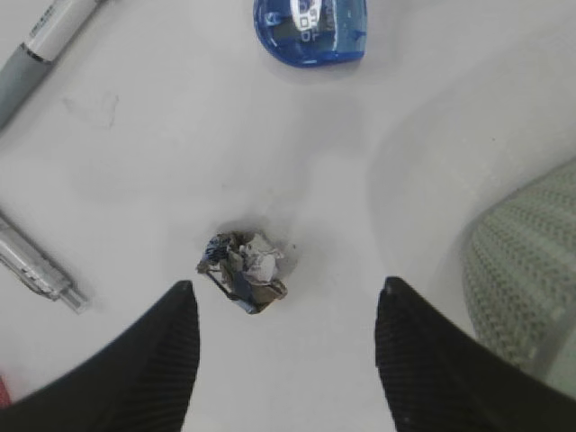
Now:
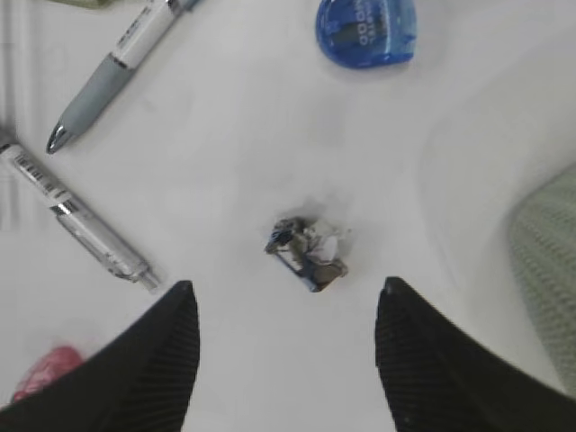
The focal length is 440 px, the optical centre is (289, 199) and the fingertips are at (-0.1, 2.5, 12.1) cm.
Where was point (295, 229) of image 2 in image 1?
[231, 245]
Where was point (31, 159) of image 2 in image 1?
out of view
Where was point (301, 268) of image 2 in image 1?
[233, 291]
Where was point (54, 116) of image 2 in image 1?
out of view
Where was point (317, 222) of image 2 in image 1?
[254, 239]
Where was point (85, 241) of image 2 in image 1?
[1, 255]
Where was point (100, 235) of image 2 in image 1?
[16, 248]
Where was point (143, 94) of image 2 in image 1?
[64, 90]
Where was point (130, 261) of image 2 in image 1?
[50, 277]
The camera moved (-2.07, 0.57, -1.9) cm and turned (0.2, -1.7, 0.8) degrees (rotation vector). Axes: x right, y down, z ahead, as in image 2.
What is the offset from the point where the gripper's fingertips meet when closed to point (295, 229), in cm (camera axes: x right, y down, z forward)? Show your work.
Match in image 1: (231, 245)
Lens distortion: small
Without the rotation = (231, 245) rotated by (-0.2, 1.7, -0.8) degrees = (245, 247)
Disparity in x = 245 - 295 = -50 px
Pixels from centre = 245 - 289 = -44 px
Depth = (focal length × move right - pixels from centre × move ahead) / disparity = (440 × (-2.07) - (-44) × (-1.9)) / (-50) = (-910.8 - 83.6) / (-50) = -994.4 / (-50) = 19.9 cm
Right of the camera = (x - centre x) × depth / focal length = (295 - 289) × 19.9 / 440 = 0.3 cm
Down from the camera = (y - centre y) × depth / focal length = (229 - 199) × 19.9 / 440 = 1.4 cm
From the fingertips = (right, down, depth) - fingertips = (0.3, 1.4, 19.9) - (-0.1, 2.5, 12.1) = (0.4, -1.1, 7.8) cm
Between the fingers? no
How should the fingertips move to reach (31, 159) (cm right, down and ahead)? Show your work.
Match in image 1: out of view, so can't triangulate
Depth by eye ≈ 20.9 cm
Right of the camera ≈ -12.1 cm
Down from the camera ≈ -1.9 cm
From the fingertips = (right, down, depth) - fingertips = (-12.1, -1.9, 20.9) - (-0.1, 2.5, 12.1) = (-12.0, -4.4, 8.8) cm
Between the fingers? no
